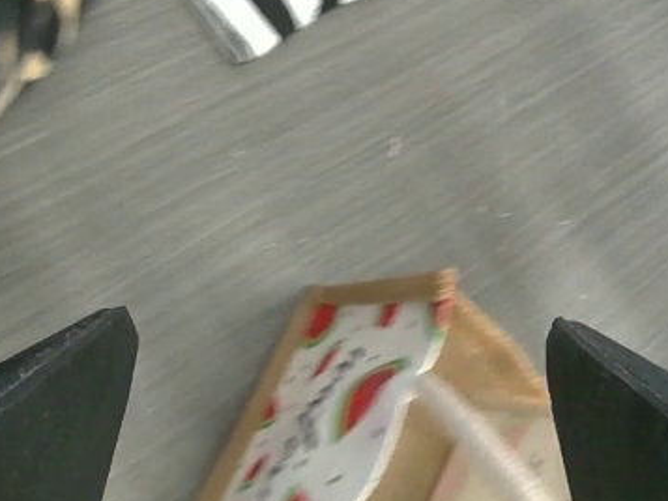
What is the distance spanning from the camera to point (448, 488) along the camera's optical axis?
443 millimetres

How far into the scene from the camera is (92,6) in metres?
0.418

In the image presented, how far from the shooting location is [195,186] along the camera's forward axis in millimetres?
424

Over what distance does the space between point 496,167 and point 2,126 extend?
306 millimetres

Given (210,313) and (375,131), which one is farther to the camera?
(375,131)

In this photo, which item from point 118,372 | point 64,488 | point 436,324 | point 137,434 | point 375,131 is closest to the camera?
point 64,488

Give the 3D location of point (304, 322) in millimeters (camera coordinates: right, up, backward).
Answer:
(-17, -40, -414)

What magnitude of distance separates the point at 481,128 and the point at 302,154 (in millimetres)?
131

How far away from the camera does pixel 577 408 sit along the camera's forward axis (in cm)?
13.0

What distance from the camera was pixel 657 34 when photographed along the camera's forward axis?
56.7 cm

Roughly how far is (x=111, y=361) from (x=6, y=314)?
275mm

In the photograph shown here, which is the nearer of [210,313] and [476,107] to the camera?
[210,313]

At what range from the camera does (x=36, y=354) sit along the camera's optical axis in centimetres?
11.8

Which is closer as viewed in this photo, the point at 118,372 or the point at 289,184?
the point at 118,372

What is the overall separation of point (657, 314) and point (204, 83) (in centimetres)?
35.5

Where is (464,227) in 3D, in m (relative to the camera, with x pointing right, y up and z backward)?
(0.086, 0.016, -0.481)

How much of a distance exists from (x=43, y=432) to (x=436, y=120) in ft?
1.346

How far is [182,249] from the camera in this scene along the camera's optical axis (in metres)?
0.416

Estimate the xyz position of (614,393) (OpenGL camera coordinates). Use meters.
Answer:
(0.044, -0.022, -0.113)

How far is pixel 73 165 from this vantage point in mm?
403

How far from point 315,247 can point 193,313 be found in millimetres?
82

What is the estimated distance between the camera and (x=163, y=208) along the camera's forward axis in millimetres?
416

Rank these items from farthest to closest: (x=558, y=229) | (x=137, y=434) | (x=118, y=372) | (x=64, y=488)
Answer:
(x=558, y=229), (x=137, y=434), (x=118, y=372), (x=64, y=488)
